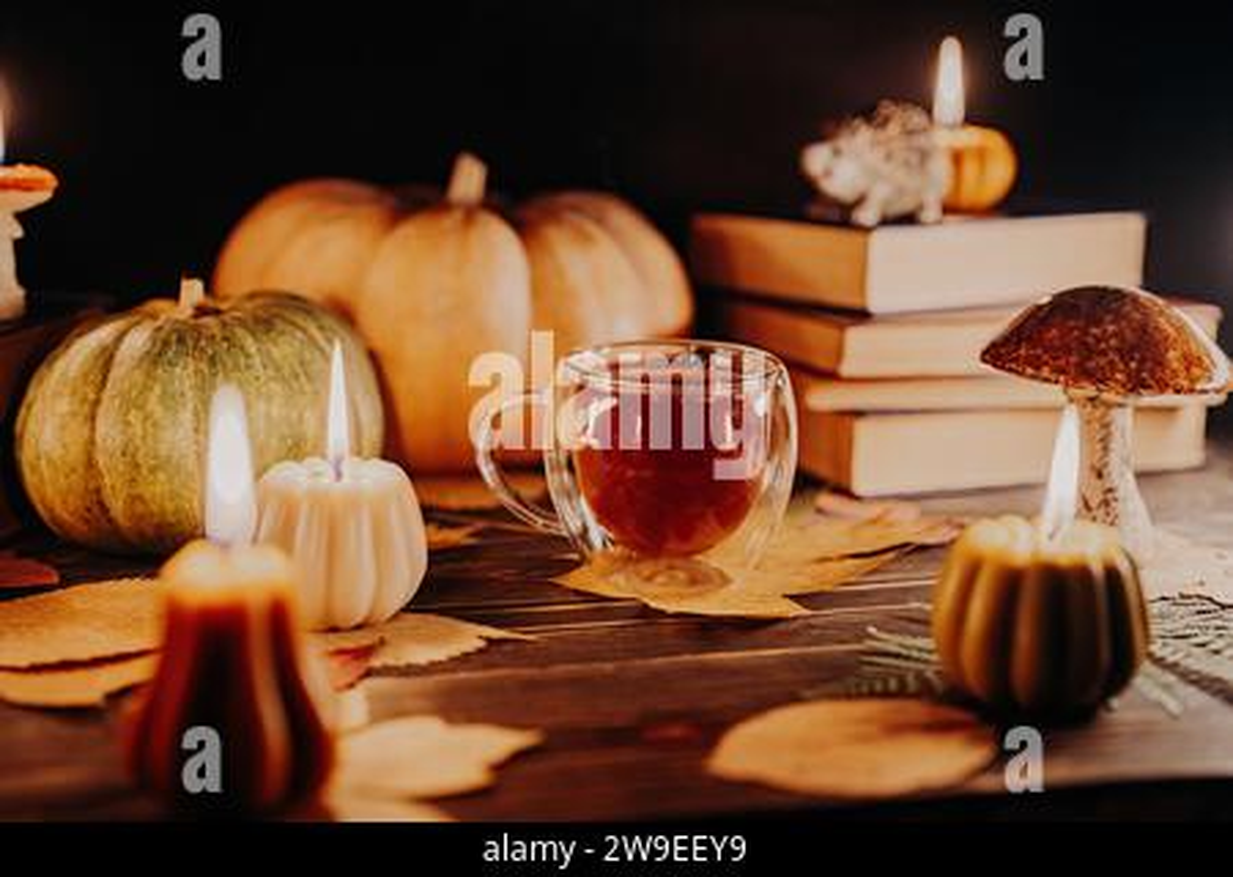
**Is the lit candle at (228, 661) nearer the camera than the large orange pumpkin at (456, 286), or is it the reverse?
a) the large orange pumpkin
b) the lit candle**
b

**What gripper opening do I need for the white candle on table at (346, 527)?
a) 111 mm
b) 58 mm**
b

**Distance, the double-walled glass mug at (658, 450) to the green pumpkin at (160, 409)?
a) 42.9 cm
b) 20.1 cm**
b

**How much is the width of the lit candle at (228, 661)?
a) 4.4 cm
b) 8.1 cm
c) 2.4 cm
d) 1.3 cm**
a

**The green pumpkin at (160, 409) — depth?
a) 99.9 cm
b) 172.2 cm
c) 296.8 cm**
a

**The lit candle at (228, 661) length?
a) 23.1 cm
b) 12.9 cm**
b

